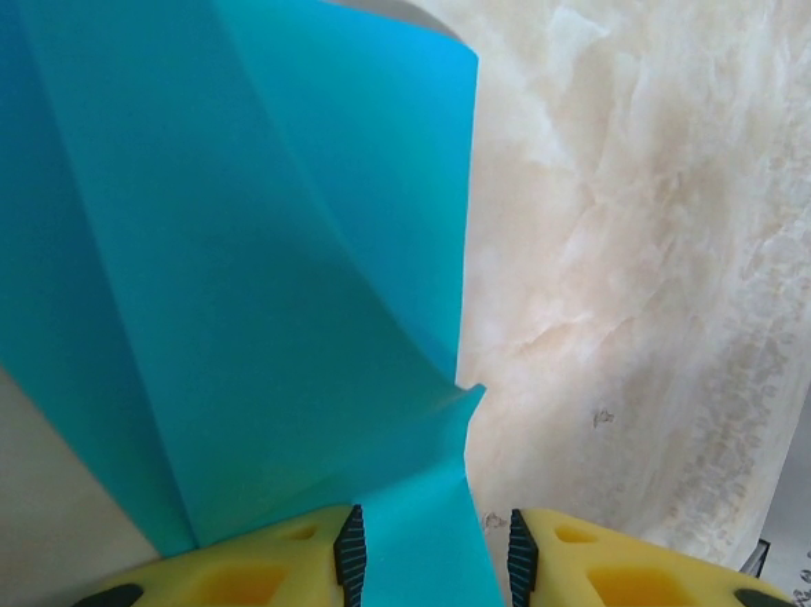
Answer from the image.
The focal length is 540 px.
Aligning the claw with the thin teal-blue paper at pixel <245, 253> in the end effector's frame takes 2.4 cm to the left and 5.1 cm up.
